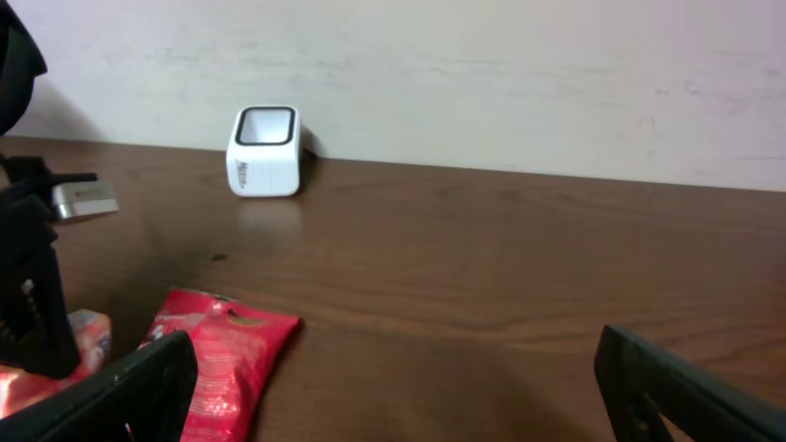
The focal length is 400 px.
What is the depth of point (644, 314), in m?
0.34
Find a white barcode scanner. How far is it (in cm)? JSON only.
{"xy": [263, 151], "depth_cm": 47.8}
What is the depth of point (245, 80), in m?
0.58
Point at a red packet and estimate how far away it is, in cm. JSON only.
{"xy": [238, 333], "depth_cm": 27.1}
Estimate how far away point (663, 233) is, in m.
0.45
